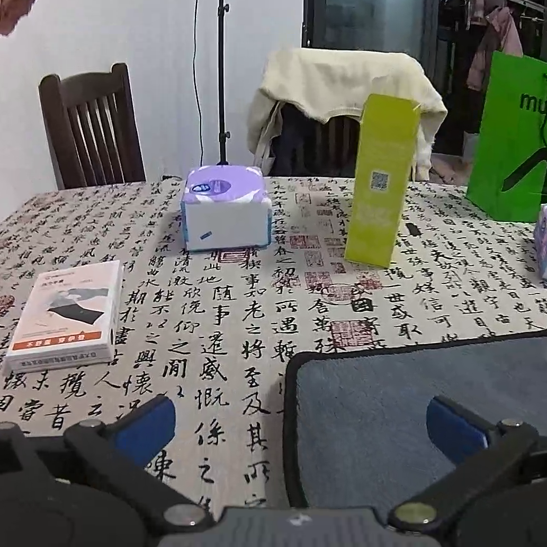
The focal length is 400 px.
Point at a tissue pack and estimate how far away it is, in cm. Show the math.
Pixel: (225, 203)
Endpoints: (181, 209), (271, 204)
Apparent size = sqrt((271 - 181)^2 + (209 - 204)^2) = 90 px
Physical size: about 9.9 cm
Depth = focal length * physical size / apparent size = 400 * 9.9 / 90 = 44.0 cm
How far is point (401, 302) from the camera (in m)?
0.38
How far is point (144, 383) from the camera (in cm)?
28.2
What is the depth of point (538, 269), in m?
0.45
